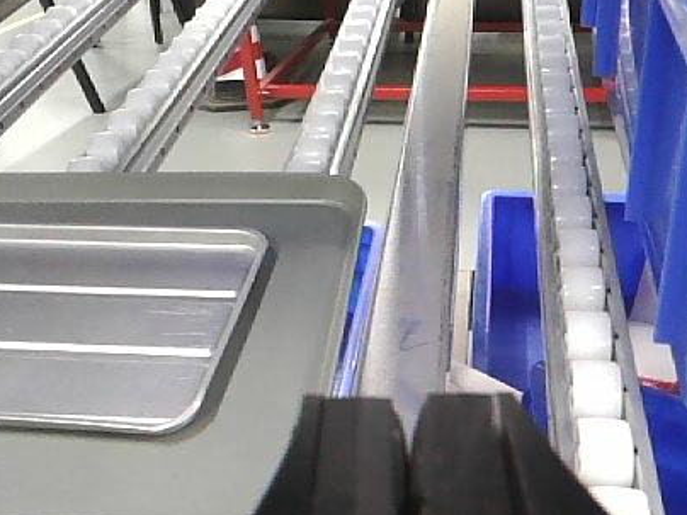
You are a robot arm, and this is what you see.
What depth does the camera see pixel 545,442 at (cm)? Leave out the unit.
9.9
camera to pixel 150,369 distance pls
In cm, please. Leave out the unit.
39.6
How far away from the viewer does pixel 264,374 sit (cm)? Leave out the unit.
38.4
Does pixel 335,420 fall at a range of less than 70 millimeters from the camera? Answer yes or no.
No.
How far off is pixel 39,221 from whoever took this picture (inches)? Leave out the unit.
20.3
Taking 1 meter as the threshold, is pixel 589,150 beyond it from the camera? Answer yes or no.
No.
